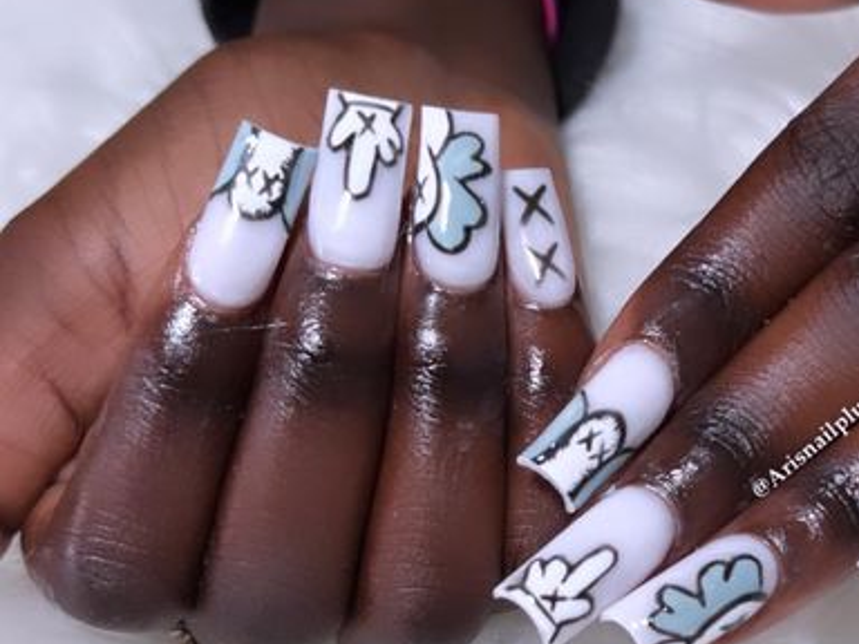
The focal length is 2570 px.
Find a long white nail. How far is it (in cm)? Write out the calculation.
Location: (249, 218)
Endpoints: (215, 302), (278, 135)
Size in the image = sqrt((278 - 215)^2 + (302 - 135)^2) = 178 px
True size ≈ 2.3 cm
Depth = focal length * true size / size in the image = 2570 * 2.3 / 178 = 33.2 cm
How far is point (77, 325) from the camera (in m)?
0.342
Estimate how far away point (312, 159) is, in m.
0.335
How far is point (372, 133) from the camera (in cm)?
33.6
